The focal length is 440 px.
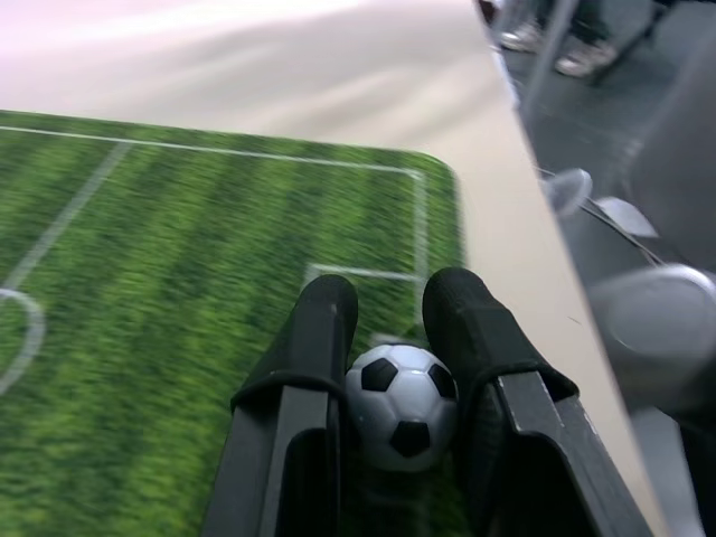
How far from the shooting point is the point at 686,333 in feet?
0.888

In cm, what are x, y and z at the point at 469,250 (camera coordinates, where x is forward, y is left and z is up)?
(13.2, -3.3, 0.6)

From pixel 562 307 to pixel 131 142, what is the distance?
162 millimetres

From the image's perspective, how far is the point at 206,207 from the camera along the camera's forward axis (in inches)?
5.58

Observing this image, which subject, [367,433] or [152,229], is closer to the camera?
[367,433]

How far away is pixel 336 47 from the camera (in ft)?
0.784

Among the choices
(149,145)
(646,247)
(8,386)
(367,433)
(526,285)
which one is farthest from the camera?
(646,247)

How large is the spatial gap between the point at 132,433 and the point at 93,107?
16.1cm

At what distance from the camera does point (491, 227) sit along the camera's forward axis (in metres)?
0.139

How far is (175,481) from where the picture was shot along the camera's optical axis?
8.4 cm

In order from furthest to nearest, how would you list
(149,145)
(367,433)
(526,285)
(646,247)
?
(646,247) > (149,145) > (526,285) > (367,433)

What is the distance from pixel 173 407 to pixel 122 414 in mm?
11

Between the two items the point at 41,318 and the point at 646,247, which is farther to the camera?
the point at 646,247

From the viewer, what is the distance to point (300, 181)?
0.497 feet

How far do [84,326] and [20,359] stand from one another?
1.5 centimetres

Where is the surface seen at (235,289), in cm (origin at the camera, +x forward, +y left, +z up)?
(11.8, 3.3, -0.5)

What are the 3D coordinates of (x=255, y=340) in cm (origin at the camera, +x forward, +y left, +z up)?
(10.6, 2.5, -1.7)

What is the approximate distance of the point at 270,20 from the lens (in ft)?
0.873

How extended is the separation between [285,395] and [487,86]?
0.196 m

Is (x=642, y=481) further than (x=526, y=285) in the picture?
No

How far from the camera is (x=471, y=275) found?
9.2 centimetres

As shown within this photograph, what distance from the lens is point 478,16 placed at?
273mm

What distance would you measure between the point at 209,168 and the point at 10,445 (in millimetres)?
101
